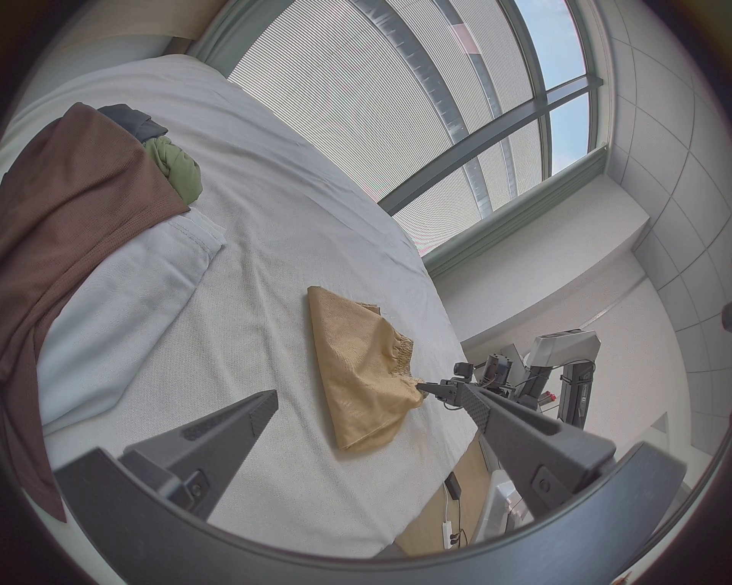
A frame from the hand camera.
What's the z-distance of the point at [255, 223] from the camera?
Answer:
31.0 cm
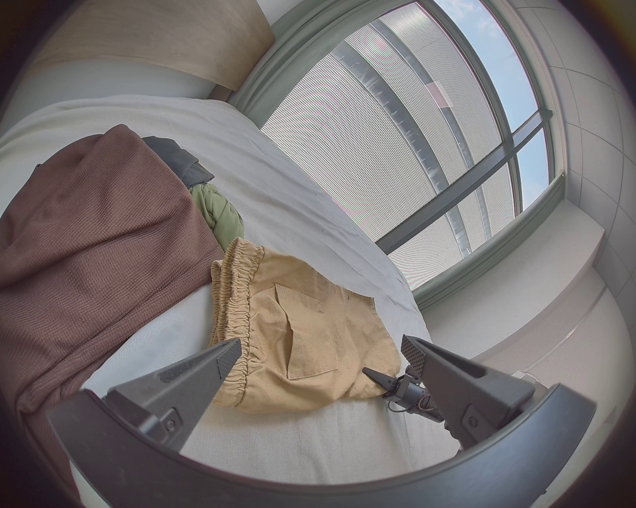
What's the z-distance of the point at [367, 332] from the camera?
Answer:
41.0 cm
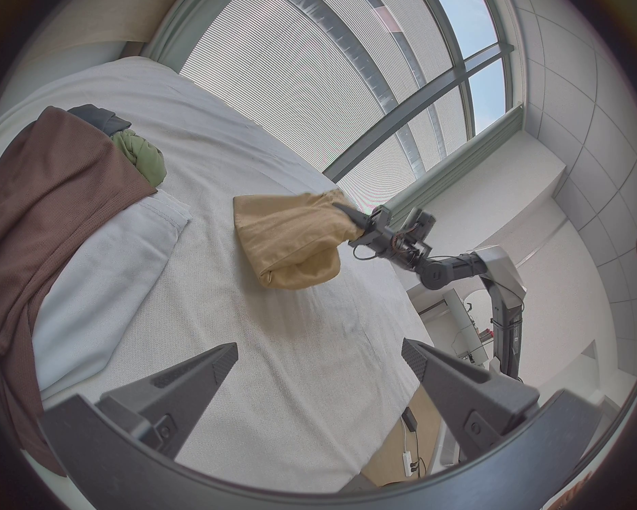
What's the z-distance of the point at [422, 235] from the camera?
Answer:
33.6 cm
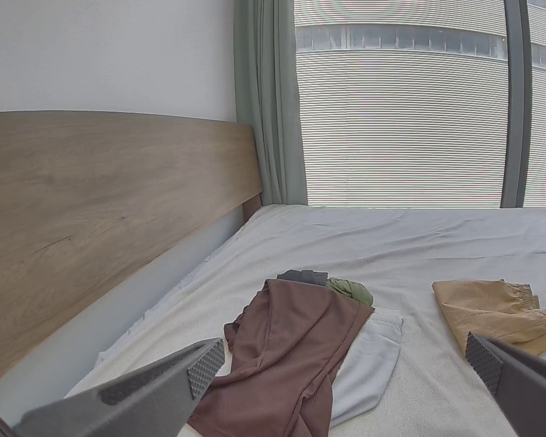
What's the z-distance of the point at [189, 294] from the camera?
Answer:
68.0 cm
